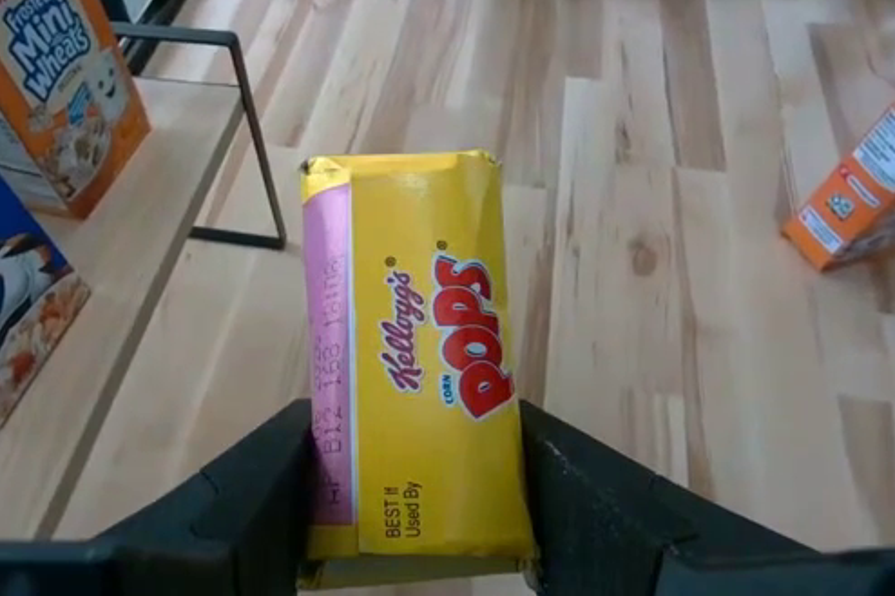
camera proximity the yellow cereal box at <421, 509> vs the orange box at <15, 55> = the yellow cereal box
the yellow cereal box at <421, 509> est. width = 30 millimetres
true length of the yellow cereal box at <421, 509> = 65 millimetres
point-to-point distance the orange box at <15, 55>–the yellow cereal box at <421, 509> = 240 millimetres
